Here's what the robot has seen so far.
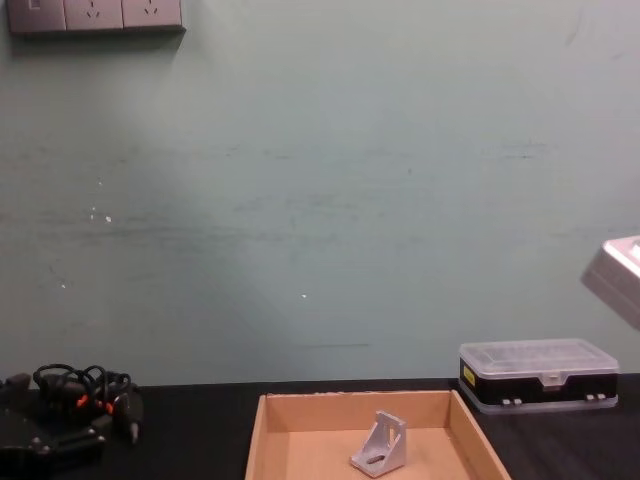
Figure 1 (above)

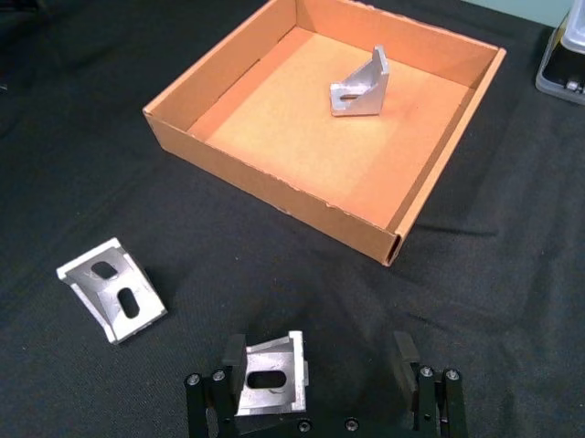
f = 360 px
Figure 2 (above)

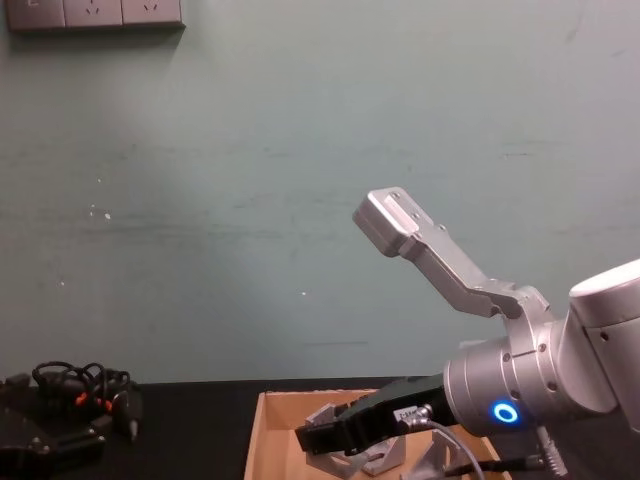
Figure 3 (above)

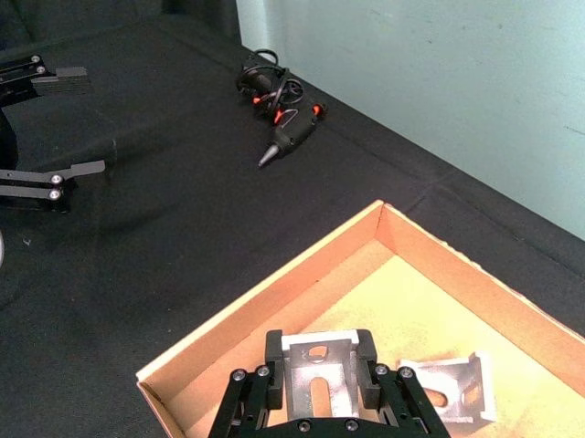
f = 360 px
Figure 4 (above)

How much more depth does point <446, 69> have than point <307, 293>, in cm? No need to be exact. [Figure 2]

Point <446, 69> is 9cm farther back.

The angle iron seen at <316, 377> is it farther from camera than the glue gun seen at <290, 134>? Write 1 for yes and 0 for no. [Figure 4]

0

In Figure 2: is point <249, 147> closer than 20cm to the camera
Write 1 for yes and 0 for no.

0

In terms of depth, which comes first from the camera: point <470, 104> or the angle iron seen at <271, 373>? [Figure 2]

The angle iron seen at <271, 373> is nearer.

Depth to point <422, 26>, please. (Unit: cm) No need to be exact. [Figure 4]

That's 60cm.

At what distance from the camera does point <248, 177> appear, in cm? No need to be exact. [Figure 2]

Close to 25cm.

